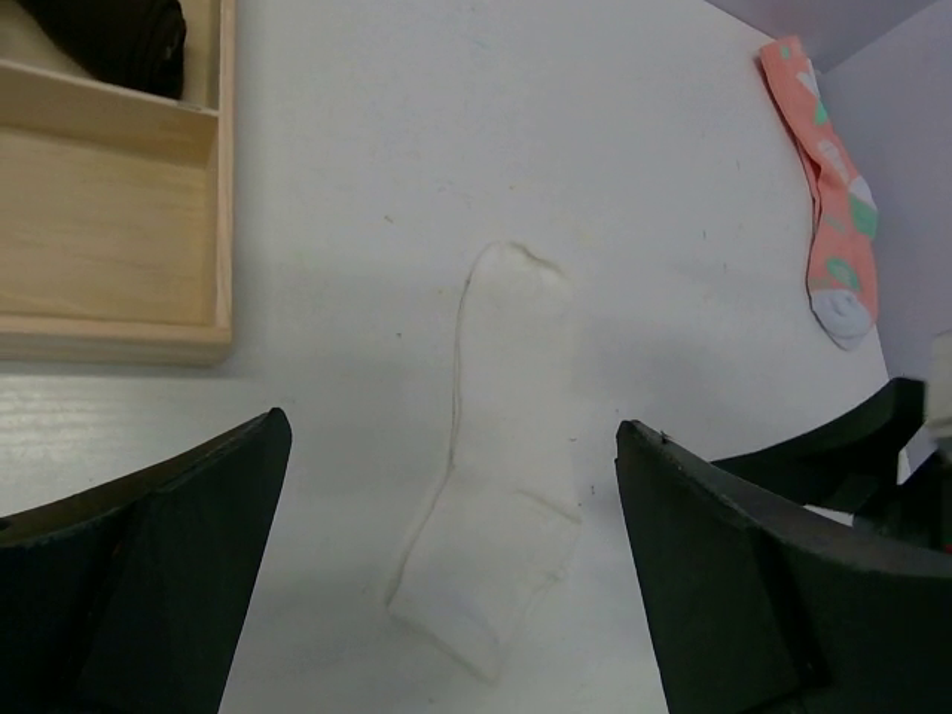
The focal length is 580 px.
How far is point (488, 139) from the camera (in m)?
0.426
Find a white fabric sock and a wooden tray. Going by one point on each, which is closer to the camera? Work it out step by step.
White fabric sock: at (494, 543), depth ≈ 35.3 cm
Wooden tray: at (116, 174), depth ≈ 28.8 cm
Comparison: 28.8 < 35.3
Closer to the camera: wooden tray
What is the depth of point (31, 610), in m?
0.065
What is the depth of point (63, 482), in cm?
25.2
